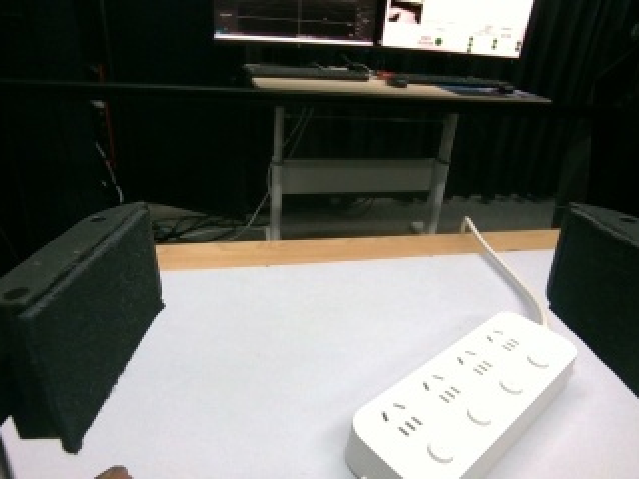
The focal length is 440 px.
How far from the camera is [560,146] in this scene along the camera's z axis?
2.761 meters

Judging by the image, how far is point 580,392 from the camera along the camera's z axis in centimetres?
34.2

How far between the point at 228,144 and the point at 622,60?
154.4cm

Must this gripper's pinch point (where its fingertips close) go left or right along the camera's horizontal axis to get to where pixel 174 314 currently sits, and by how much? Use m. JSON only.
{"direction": "left", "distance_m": 0.144}

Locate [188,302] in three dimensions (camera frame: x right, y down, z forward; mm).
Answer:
(-126, 61, 419)

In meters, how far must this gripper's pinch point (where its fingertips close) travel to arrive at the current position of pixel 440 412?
0.209

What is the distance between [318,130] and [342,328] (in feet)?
6.837

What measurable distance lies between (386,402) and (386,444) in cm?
3.2

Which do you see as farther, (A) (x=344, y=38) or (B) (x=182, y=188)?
(B) (x=182, y=188)

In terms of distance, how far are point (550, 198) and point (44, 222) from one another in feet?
9.534

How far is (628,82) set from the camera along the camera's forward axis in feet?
4.563

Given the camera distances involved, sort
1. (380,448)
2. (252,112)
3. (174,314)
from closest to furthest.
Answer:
(380,448), (174,314), (252,112)

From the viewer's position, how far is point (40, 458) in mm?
263

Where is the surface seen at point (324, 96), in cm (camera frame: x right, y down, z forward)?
(1.4, -38.6, 117.3)

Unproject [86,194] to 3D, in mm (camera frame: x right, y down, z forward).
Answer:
(-784, -152, 1460)

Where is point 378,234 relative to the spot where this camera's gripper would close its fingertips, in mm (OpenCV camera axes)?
(298, -28, 2156)

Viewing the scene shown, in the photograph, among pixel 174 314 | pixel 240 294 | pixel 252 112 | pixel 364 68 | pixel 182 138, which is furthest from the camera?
pixel 252 112

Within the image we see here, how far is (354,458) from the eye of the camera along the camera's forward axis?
265 mm

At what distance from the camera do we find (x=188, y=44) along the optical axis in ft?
6.207

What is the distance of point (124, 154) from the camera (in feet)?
7.105

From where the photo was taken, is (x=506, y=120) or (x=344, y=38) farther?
(x=506, y=120)

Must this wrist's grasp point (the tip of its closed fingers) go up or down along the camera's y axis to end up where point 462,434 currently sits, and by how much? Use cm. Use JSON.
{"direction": "down", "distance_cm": 11.7}

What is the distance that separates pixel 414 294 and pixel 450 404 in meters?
0.185

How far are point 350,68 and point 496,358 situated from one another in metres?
1.640

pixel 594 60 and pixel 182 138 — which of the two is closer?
pixel 182 138

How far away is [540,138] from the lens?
2.709 m

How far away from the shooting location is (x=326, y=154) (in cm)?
242.7
